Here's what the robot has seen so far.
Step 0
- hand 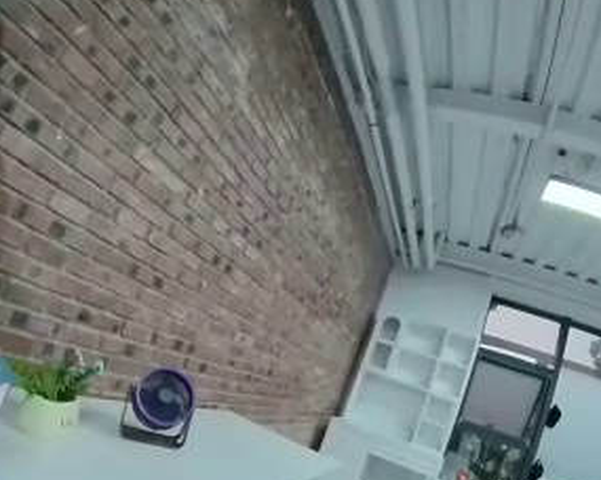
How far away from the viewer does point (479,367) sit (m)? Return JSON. {"estimate_m": 2.84}
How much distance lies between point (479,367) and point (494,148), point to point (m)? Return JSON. {"estimate_m": 2.21}
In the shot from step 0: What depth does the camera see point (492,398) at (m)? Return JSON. {"estimate_m": 2.62}
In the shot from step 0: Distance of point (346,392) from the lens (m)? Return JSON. {"estimate_m": 2.82}
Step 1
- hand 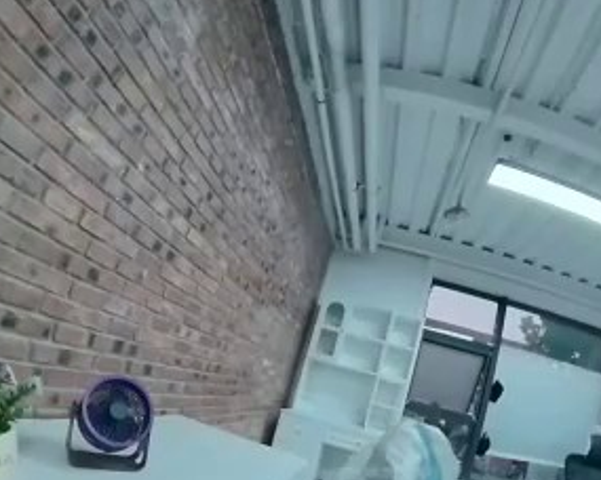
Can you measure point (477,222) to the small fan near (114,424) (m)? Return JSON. {"estimate_m": 3.17}
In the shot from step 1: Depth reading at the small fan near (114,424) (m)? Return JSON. {"estimate_m": 0.52}
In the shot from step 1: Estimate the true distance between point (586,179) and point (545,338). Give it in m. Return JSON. {"estimate_m": 2.12}
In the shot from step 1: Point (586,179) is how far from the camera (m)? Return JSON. {"estimate_m": 1.87}
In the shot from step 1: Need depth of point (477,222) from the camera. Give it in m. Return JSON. {"estimate_m": 2.87}
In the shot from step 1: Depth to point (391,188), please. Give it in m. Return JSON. {"estimate_m": 2.96}
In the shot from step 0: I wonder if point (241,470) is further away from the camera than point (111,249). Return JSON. {"estimate": false}
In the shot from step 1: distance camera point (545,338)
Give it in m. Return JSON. {"estimate_m": 2.98}
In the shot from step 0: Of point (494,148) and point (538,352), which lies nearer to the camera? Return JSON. {"estimate": "point (494,148)"}
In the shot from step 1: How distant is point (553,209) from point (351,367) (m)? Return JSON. {"estimate_m": 2.27}
